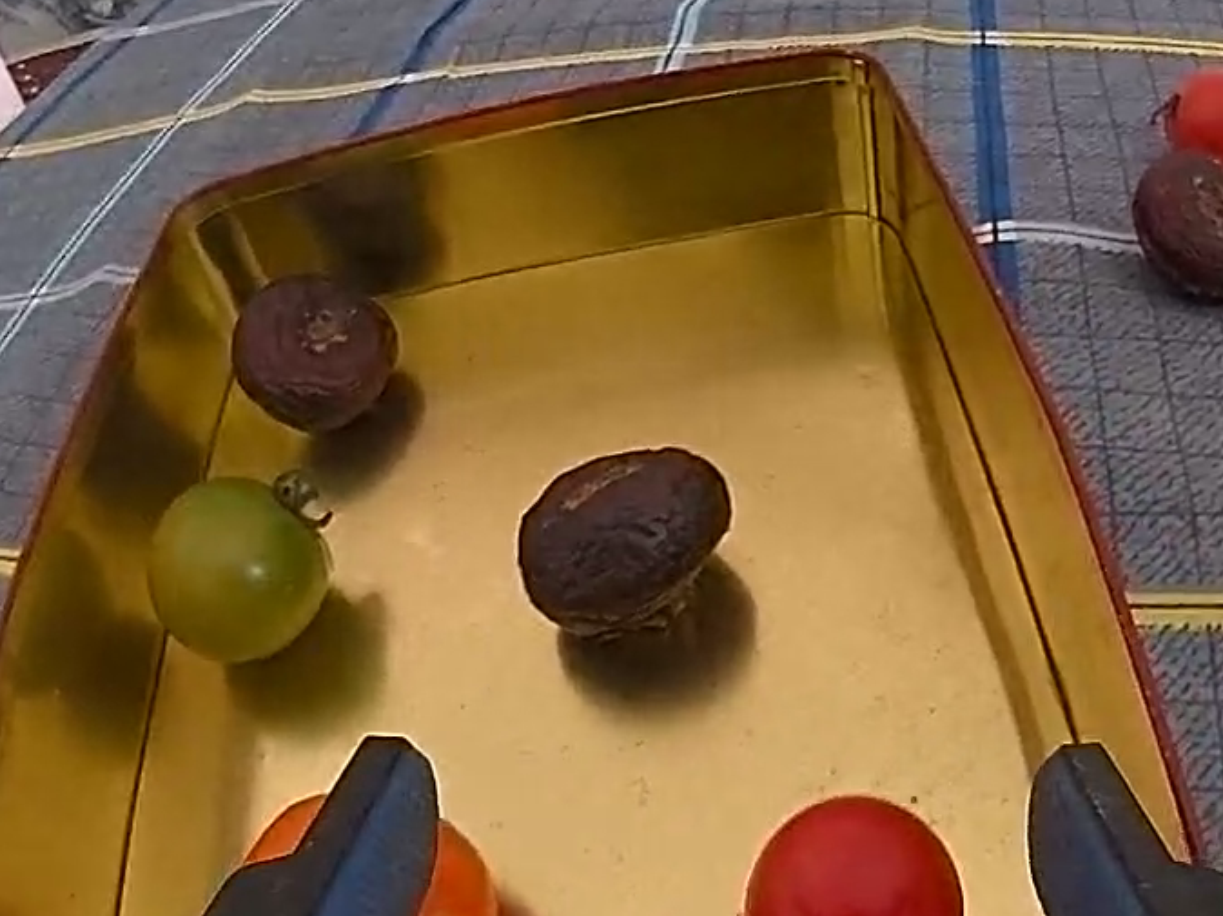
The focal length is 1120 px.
<question>If you sort the dark fruit at <616, 541> and the red tomato at <859, 895> by x ascending, which is at index 0, the red tomato at <859, 895> or the dark fruit at <616, 541>?</question>
<answer>the dark fruit</answer>
<question>If I want a cropped picture showing the dark fruit at <616, 541> without the red tomato at <859, 895>, should I cut from the left or right side?</question>
<answer>right</answer>
